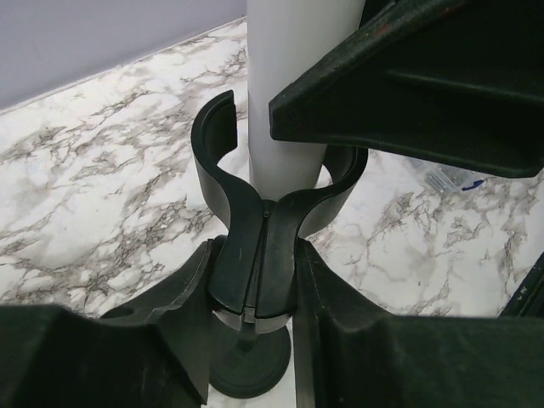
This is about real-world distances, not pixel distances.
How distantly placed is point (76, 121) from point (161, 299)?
0.541m

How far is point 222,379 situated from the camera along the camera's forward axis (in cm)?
37.3

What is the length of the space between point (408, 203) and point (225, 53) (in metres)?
0.439

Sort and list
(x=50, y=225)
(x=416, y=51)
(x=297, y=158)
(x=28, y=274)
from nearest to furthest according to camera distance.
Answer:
(x=416, y=51) → (x=297, y=158) → (x=28, y=274) → (x=50, y=225)

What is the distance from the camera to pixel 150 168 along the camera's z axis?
496mm

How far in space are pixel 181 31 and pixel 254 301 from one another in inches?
26.00

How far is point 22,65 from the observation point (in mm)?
487

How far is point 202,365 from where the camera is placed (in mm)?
109

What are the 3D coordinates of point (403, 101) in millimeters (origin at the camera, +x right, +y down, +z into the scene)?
(37, -31, 95)

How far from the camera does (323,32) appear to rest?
9.1cm

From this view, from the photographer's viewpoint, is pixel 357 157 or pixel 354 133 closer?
pixel 354 133

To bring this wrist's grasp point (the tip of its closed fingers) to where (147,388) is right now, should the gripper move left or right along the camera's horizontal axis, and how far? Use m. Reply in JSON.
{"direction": "left", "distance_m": 0.018}

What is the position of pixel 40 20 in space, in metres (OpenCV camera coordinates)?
(-0.329, -0.263, 0.463)

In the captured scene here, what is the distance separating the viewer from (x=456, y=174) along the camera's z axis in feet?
1.827

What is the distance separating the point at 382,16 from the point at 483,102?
3.8cm

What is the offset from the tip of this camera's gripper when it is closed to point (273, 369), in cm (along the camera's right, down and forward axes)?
(0.5, 16.8, 23.5)

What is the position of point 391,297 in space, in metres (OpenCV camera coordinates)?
(0.161, 0.124, 0.457)

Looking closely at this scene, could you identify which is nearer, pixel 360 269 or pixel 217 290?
pixel 217 290

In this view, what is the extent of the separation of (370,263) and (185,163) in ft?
1.023

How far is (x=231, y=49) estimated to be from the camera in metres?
0.646

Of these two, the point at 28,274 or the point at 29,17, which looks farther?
the point at 29,17

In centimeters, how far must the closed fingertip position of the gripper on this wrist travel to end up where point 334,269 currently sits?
33.5

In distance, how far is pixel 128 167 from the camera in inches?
19.35

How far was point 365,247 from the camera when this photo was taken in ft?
1.598

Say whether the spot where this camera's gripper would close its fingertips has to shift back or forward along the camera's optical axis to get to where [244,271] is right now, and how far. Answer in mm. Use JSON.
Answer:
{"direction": "back", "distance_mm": 32}

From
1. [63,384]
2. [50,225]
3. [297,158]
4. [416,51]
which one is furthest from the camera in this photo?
[50,225]
